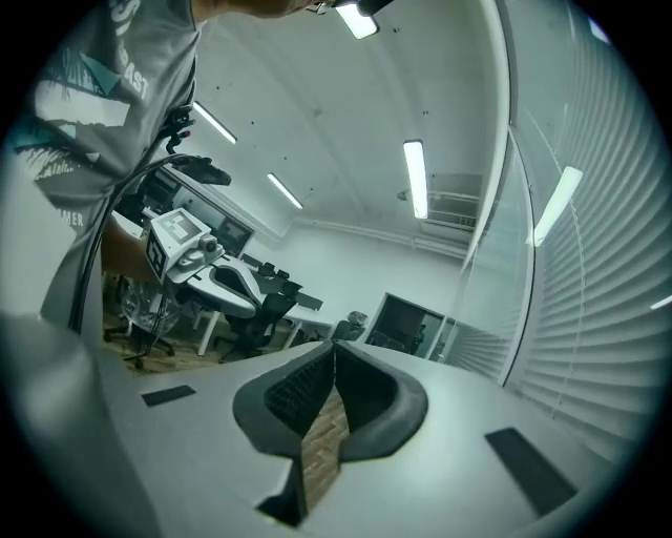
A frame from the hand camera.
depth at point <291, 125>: 2.39 m
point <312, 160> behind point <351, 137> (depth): 0.84 m
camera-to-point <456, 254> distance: 2.43 m
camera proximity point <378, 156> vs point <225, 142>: point <378, 156>
